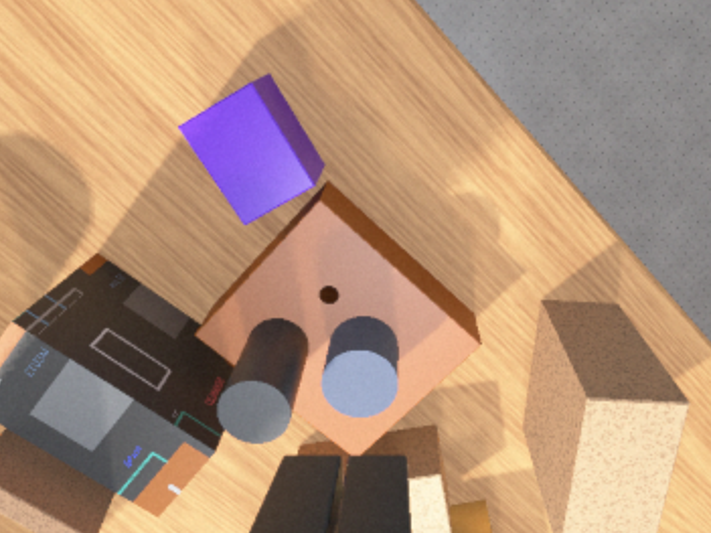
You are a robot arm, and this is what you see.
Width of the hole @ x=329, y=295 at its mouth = 0.009 meters
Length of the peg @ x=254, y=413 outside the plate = 0.058 meters
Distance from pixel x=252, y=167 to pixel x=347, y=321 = 0.076 meters
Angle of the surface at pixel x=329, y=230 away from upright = 90 deg
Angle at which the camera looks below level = 70 deg
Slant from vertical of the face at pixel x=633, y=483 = 90 deg
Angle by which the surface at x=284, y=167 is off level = 0 deg
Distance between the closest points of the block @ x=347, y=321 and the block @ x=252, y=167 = 0.007 meters
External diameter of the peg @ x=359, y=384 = 0.031 meters
